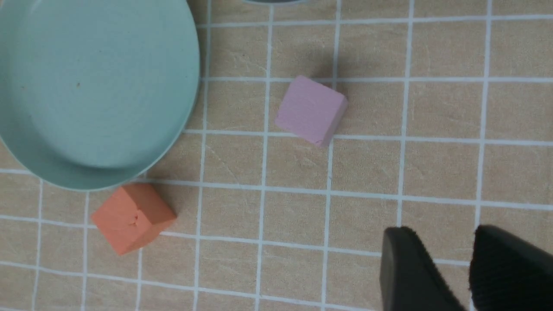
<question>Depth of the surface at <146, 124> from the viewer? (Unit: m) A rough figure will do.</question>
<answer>0.30 metres</answer>
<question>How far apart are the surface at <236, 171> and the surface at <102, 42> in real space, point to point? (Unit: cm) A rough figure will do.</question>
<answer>15 centimetres</answer>
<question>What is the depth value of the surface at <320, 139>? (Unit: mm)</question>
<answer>241 millimetres</answer>
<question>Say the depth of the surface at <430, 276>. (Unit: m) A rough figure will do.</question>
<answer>0.08 metres</answer>
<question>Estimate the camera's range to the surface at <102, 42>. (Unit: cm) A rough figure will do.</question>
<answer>31 centimetres</answer>
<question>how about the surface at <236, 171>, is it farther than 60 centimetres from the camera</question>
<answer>No</answer>
